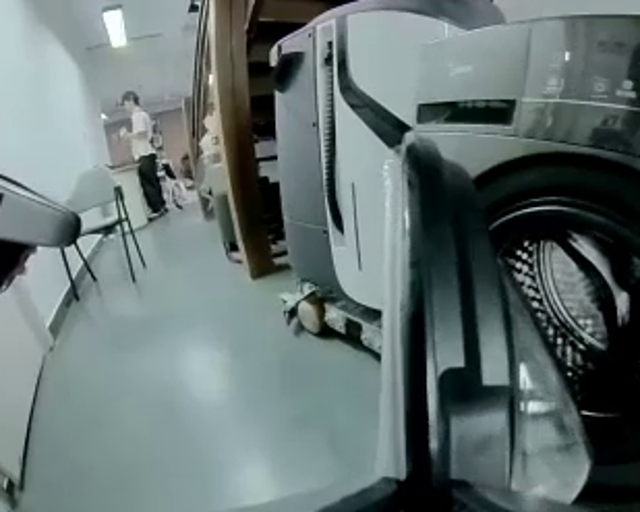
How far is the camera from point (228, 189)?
67.76 inches

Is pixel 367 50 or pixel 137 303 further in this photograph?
pixel 137 303

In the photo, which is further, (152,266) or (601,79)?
(152,266)

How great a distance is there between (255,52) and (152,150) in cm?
365.9

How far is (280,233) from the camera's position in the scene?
2129 millimetres

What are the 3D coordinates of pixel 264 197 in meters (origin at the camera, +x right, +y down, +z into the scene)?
(-0.309, -0.318, 1.825)

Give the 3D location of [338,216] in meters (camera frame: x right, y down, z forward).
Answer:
(0.050, -0.110, 0.904)

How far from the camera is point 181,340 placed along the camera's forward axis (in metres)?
1.444

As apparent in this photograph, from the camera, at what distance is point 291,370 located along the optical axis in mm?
1098

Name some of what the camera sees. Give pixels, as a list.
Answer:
- drum (589, 295)

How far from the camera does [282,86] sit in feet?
3.216

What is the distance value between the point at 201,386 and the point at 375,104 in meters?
1.068

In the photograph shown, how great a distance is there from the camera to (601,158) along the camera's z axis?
0.215 m

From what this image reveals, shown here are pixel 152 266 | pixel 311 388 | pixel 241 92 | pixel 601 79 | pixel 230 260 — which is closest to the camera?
pixel 601 79

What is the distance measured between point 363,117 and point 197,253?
210.7cm

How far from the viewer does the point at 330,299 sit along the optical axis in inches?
46.29

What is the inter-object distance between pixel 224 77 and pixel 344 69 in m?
1.002

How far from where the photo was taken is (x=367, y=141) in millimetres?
766
